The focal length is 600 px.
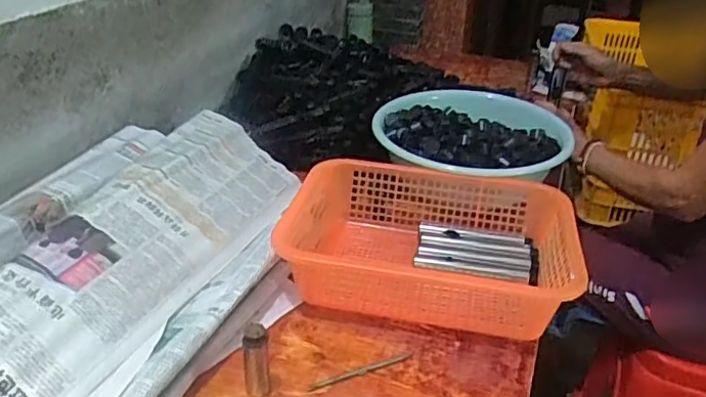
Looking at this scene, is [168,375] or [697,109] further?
[697,109]

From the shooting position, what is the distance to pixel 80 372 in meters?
0.537

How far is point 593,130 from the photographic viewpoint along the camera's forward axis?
3.937 ft

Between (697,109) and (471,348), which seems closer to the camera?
(471,348)

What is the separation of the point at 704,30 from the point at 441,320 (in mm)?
576

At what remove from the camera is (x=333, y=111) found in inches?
40.03

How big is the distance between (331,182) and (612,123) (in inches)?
26.47

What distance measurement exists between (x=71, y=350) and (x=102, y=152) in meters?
0.309

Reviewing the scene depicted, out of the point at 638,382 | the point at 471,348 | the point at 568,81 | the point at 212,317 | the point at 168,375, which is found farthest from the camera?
the point at 568,81

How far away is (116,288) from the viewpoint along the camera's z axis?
594mm

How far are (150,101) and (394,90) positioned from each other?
0.412 m

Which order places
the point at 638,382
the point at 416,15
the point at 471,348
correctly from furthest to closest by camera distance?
1. the point at 416,15
2. the point at 638,382
3. the point at 471,348

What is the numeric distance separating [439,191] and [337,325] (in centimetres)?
24.9

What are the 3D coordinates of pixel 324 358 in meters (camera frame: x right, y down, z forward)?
(-0.030, 0.168, 0.629)

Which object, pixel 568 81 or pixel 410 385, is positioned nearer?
pixel 410 385

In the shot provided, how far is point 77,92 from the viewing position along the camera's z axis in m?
0.758

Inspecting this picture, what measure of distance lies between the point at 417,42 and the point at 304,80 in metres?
1.440

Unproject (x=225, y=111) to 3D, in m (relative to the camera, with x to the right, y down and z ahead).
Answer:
(-0.215, -0.148, 1.013)

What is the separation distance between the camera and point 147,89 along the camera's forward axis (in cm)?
90.6

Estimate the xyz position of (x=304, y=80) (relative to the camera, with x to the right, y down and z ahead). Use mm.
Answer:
(-89, -215, 1093)

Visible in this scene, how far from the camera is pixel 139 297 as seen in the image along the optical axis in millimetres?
604

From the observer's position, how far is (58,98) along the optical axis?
2.391 feet

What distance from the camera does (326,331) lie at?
2.190 feet
